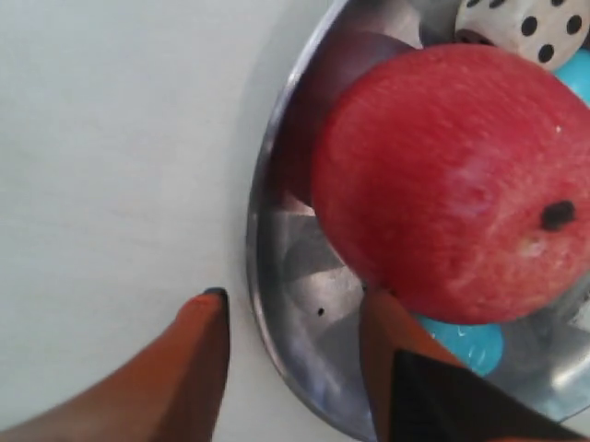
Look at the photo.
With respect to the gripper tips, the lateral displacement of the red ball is 35 millimeters to the right.
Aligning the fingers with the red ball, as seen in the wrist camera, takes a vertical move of 40 millimeters up.
